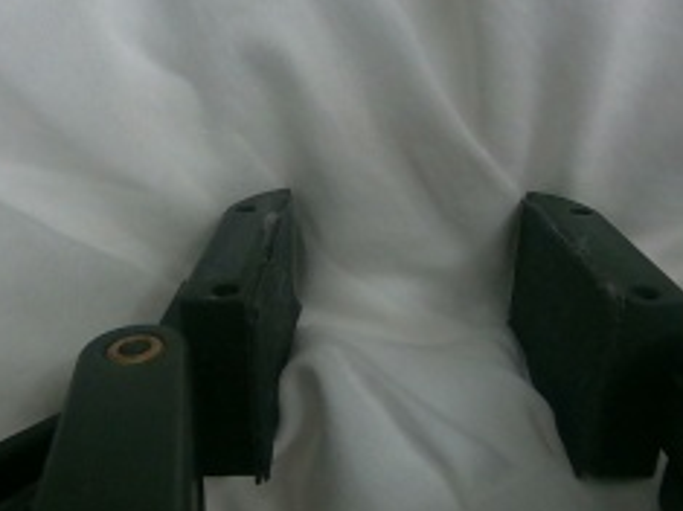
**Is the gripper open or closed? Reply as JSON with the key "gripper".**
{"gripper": "open"}

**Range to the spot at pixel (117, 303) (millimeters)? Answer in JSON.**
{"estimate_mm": 113}

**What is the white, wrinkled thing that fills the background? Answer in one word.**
Fabric

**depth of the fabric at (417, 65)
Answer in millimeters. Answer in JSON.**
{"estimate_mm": 120}

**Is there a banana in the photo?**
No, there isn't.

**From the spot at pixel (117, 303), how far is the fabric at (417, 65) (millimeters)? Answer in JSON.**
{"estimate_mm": 71}

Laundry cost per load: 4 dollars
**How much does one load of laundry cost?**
One load of laundry costs 4 dollars.

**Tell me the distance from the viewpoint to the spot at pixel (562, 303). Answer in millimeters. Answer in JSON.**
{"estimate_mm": 90}

